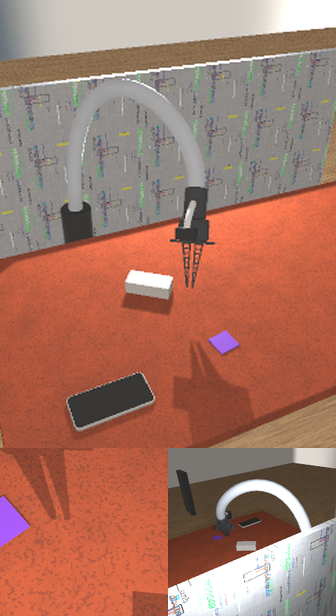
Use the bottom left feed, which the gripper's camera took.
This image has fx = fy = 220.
Prompt: Is it point [140, 566] or point [25, 454] that's closer to the camera? Answer in a sentence.
Response: Between point [25, 454] and point [140, 566], the nearer to the camera turns out to be point [140, 566].

Prompt: I'd like the distance from the camera to point [137, 510]. I need it in inches. No need to be exact. Answer in a sentence.
Response: From the viewpoint of this photo, point [137, 510] is 8 inches away.

Prompt: camera to point [50, 504] distance pls
I need it in inches. No need to be exact. Answer in a sentence.
Response: The range from the camera to point [50, 504] is 9 inches.

Prompt: the depth at point [2, 448] (inches)? No need to be exact. Answer in a sentence.
Response: Point [2, 448] appears at a camera distance of 10 inches.

Prompt: Estimate how far point [25, 454] lies from point [50, 504] in the physical scene. I need it in inches. No need to be exact. Answer in a sentence.
Response: In the real scene, point [50, 504] and point [25, 454] are separated by 3 inches, point to point.

Prompt: Measure how far point [140, 566] and point [2, 448] are from each other. I need it in inches. No need to be exact. Answer in a sentence.
Response: The distance of point [140, 566] from point [2, 448] is about 8 inches.

Prompt: What's the distance to point [124, 504] from the camera position (inches)? No need to be exact. Answer in a sentence.
Response: As far as I can tell, point [124, 504] is 9 inches from the camera.

